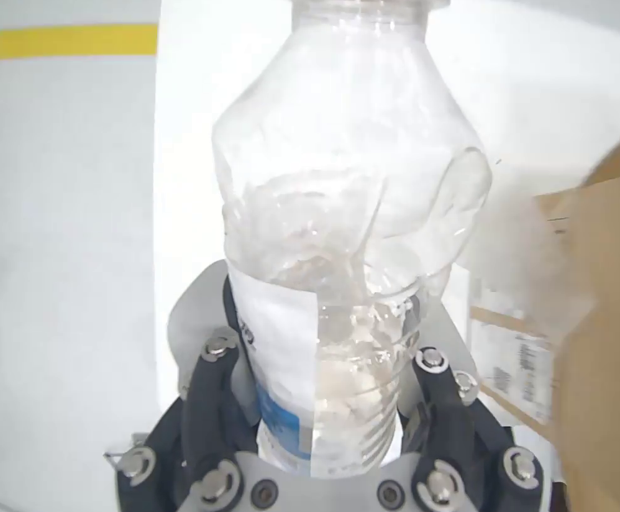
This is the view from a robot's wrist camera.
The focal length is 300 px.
Looking through the camera, the spot at [162, 173] is about 14.4 inches away.
Depth comparison of the spot at [191, 103] and the spot at [82, 74]: the farther is the spot at [82, 74].
From where the picture was taken, the spot at [223, 85] is about 14.4 inches away.
Between the spot at [68, 184] and the spot at [526, 383], the one closer to the camera is the spot at [526, 383].
